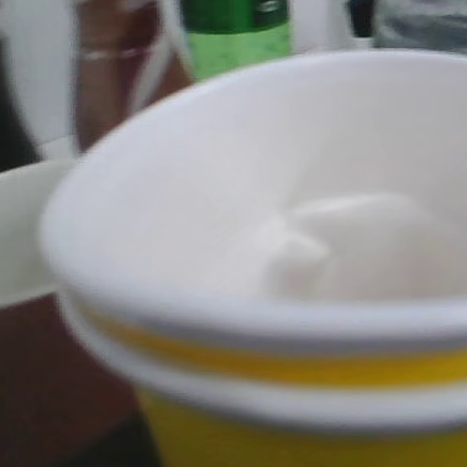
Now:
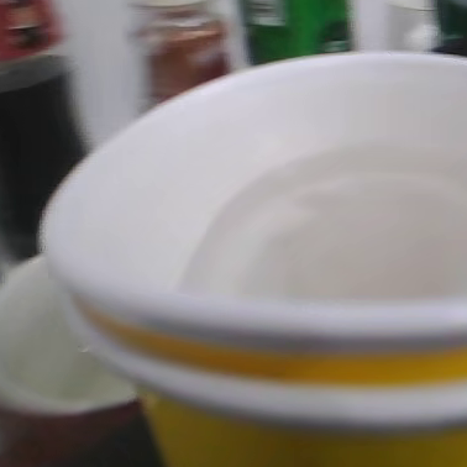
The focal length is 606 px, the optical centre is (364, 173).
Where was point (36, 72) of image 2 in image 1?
out of view
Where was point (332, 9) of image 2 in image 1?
out of view
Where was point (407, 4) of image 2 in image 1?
out of view
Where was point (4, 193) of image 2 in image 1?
out of view
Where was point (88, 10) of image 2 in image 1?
out of view
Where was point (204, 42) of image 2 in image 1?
out of view
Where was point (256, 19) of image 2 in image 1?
out of view
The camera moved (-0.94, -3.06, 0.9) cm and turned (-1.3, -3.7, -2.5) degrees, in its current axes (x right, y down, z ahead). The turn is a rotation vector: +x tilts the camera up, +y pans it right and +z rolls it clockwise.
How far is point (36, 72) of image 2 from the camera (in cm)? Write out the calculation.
In image 1: out of view, so can't triangulate
Depth by eye ~ 27.9 cm
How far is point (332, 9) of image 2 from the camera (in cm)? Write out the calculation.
In image 1: out of view, so can't triangulate
Depth by eye ~ 29.1 cm
